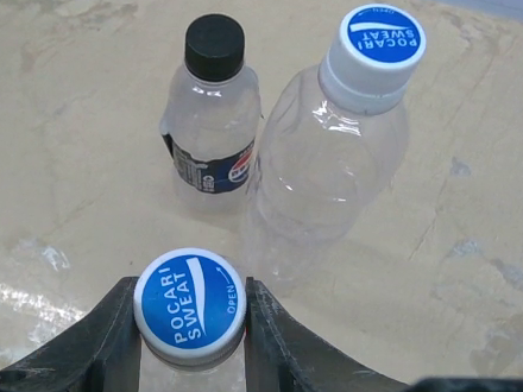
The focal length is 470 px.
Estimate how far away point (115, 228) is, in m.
0.358
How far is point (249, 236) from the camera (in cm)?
30.6
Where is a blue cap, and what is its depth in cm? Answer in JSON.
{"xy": [190, 298], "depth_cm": 12.2}
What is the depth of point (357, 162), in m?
0.188
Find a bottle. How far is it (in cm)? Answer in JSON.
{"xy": [333, 143], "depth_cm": 18.4}
